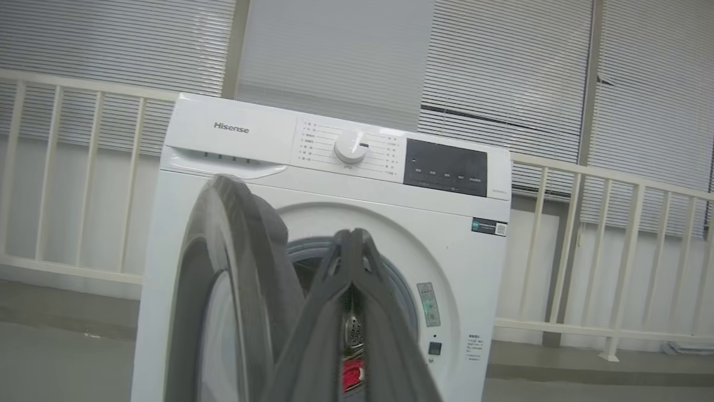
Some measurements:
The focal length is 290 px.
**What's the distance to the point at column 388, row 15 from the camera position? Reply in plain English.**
It's roughly 1.20 m from the lens.

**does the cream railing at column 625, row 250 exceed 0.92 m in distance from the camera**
Yes.

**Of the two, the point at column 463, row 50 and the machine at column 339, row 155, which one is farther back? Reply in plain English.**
The point at column 463, row 50 lies farther out.

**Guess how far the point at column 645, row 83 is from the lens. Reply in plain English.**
It's roughly 1.34 m from the lens.

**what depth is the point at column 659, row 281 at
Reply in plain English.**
That's 1.32 m.

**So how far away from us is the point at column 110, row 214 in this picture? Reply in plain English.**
Roughly 1.10 m.

